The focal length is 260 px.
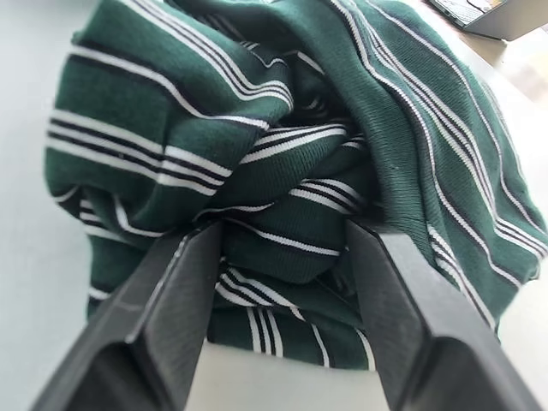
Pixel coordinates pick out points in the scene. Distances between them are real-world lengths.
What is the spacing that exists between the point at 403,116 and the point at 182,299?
0.094 metres

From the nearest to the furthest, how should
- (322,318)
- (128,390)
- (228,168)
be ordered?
(128,390)
(228,168)
(322,318)

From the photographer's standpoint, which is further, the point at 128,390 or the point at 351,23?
the point at 351,23

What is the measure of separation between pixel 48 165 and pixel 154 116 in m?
0.034

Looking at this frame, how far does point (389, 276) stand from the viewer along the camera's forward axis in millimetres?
63

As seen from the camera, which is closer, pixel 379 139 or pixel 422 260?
pixel 422 260

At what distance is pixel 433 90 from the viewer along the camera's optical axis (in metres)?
0.104

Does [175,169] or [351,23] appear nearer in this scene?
[175,169]

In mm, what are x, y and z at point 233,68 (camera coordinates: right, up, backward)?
(-14, 48, -84)

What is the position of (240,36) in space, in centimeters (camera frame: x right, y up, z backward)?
(-1.4, 6.6, -9.6)

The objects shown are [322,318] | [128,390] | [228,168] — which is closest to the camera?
[128,390]

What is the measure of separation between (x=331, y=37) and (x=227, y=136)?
0.057 meters

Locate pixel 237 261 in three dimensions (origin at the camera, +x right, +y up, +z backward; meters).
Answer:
(-0.014, -0.016, -0.094)

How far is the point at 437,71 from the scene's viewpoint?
0.104 m

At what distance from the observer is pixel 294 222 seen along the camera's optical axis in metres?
0.092

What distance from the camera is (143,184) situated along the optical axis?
73 mm

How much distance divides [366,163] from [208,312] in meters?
0.075

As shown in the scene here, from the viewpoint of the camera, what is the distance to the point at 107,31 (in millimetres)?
62

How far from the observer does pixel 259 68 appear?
0.304 ft

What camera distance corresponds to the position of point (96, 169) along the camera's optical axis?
0.068 metres

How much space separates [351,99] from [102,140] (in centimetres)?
7.9

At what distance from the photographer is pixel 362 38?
0.316 ft

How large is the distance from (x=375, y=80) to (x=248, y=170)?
5.8 centimetres
